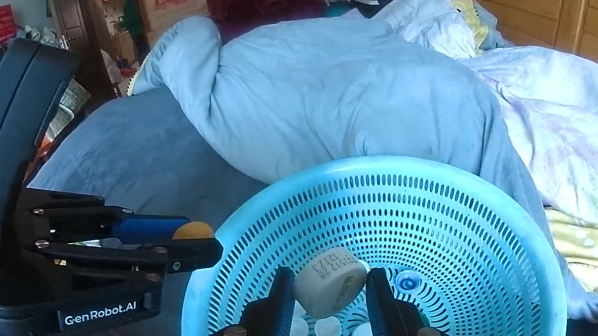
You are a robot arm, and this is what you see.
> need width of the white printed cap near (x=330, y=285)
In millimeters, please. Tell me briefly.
Approximately 29 mm.
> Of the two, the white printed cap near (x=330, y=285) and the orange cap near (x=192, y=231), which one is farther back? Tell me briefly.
The orange cap, I'd say.
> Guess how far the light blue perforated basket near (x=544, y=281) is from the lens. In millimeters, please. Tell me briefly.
Approximately 218 mm.
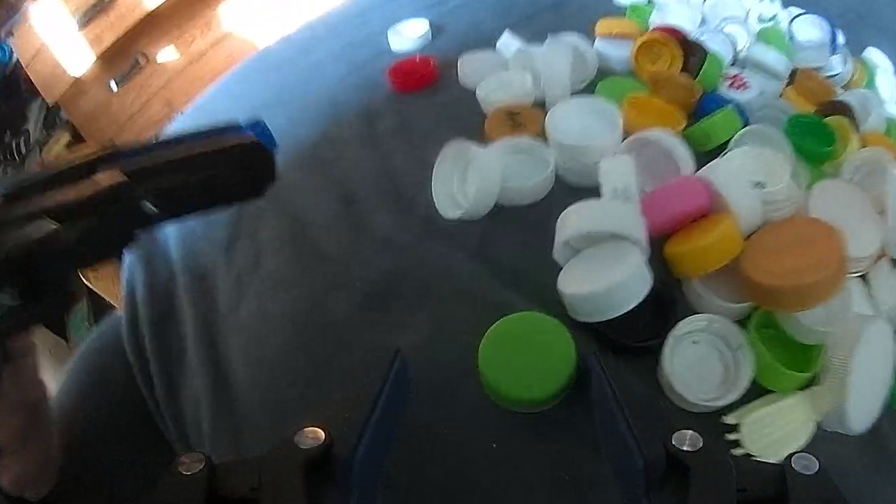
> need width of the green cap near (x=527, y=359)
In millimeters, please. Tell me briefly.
Approximately 29 mm.
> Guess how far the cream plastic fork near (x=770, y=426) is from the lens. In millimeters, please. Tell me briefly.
Approximately 99 mm.
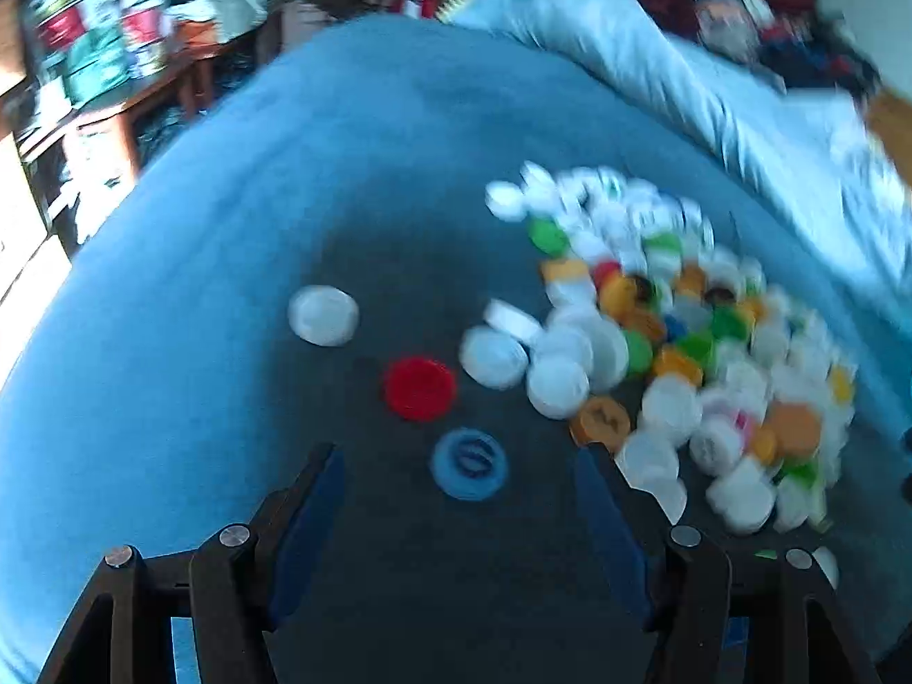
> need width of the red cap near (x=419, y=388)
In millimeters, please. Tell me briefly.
Approximately 35 mm.
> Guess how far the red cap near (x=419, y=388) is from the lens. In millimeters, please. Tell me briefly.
Approximately 194 mm.
